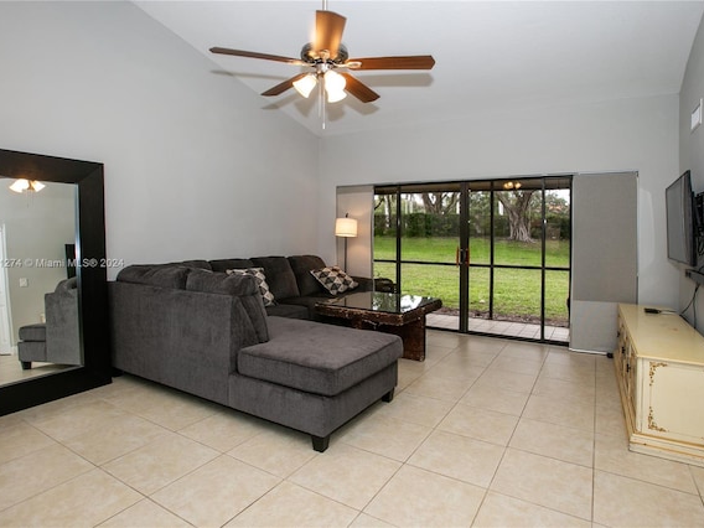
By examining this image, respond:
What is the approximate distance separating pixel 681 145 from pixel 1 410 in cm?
631

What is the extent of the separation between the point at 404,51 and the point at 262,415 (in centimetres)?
355

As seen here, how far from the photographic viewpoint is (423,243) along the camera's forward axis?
5809 mm

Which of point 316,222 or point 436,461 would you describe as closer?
point 436,461

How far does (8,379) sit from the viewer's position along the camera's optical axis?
3.09 meters

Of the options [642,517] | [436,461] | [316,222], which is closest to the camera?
[642,517]

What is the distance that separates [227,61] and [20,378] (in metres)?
3.75

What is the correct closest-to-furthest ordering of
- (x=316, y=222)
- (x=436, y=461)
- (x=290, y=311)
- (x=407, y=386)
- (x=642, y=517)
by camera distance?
(x=642, y=517) < (x=436, y=461) < (x=407, y=386) < (x=290, y=311) < (x=316, y=222)

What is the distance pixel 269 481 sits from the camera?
7.24 feet

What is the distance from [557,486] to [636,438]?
0.75 m

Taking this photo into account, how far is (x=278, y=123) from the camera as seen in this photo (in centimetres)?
586

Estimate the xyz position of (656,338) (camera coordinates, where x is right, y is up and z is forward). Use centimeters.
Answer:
(211, -52, 281)

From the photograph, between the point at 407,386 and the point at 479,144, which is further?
the point at 479,144

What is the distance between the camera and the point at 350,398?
8.67 feet

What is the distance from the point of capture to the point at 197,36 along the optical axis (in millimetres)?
4432

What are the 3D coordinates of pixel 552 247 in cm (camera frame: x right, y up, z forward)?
(239, 20, 488)

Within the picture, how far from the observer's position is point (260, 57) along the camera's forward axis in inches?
110

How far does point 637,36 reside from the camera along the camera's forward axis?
11.4 feet

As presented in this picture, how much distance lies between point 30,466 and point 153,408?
0.85m

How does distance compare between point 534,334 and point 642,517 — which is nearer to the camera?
point 642,517

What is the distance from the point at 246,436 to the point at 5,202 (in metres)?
2.47

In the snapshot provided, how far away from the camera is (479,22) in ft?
11.7

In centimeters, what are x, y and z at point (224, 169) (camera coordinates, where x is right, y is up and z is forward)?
(-156, 116, 513)
